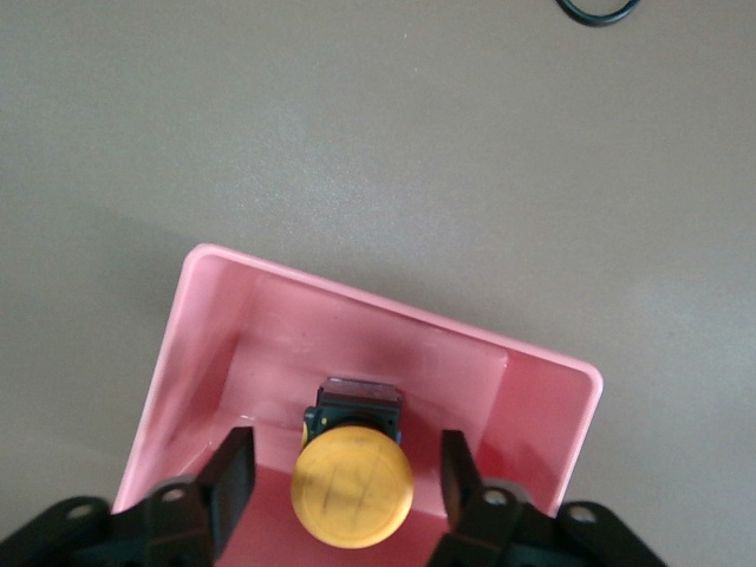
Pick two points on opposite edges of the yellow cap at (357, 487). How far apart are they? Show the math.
Real size ≈ 3.8 cm
Endpoints: (291, 487), (412, 487)
Size in the image = 412 - 291 = 121 px
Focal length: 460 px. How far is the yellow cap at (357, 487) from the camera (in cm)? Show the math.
Depth = focal length · real size / size in the image = 460 · 3.8 / 121 = 14.4 cm
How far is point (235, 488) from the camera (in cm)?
13.4
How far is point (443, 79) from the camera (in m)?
0.213
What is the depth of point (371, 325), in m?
0.217
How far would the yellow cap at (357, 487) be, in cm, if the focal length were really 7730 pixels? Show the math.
Depth = focal length · real size / size in the image = 7730 · 3.8 / 121 = 242.8 cm
